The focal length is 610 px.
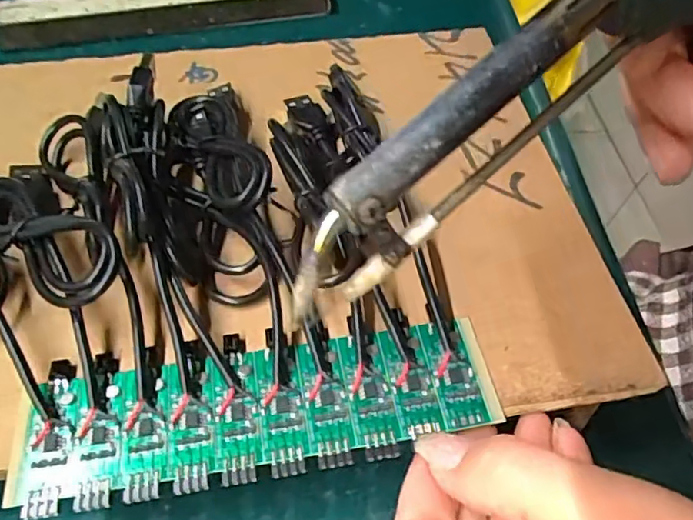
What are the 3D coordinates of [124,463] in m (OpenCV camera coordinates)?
(-0.063, 0.058, 0.170)

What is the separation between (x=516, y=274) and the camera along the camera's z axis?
0.21m

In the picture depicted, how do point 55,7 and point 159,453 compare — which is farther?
point 55,7

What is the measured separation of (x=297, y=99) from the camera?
270 millimetres

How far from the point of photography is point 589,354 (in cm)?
19.3

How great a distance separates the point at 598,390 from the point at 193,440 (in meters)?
0.12

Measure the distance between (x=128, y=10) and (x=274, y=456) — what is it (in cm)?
30.5

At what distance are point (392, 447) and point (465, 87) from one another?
0.325 feet

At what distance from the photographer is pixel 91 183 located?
0.721 feet

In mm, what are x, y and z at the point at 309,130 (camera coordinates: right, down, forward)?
(-15, -53, 250)

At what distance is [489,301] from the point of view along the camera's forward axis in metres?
0.21

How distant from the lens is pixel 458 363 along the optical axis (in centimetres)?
18.9

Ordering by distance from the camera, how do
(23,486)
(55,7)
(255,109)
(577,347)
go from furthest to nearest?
(55,7), (255,109), (577,347), (23,486)

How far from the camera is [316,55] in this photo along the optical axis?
30.5cm

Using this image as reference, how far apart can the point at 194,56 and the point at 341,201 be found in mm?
195

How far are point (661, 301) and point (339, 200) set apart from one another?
21.4 cm

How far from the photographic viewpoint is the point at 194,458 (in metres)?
0.17

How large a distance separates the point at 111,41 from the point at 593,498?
36.3 cm

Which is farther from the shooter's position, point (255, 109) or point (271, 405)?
point (255, 109)

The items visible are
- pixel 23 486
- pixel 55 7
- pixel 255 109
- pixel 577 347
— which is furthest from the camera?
pixel 55 7

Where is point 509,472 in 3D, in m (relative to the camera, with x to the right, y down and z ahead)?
(0.039, 0.051, 0.143)

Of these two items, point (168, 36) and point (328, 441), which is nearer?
point (328, 441)

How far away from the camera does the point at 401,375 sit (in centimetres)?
18.7
